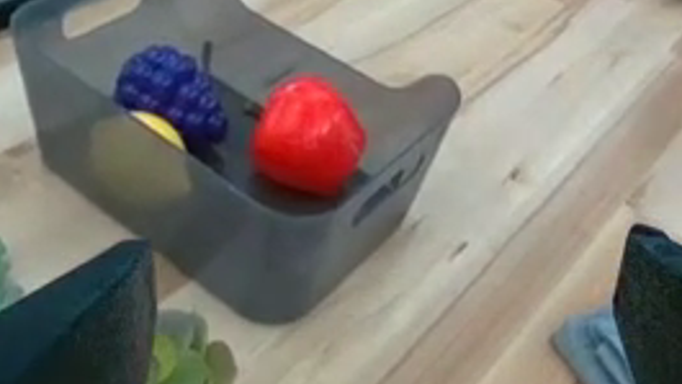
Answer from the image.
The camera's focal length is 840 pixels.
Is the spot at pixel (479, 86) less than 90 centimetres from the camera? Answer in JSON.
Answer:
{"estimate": true}
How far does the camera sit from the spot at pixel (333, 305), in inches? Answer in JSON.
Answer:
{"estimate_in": 16.0}
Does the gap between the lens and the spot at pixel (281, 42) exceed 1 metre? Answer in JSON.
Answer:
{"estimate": false}
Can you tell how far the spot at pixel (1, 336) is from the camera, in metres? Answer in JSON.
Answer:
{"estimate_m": 0.077}
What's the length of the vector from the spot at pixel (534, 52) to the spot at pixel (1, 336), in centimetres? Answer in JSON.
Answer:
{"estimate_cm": 56.3}
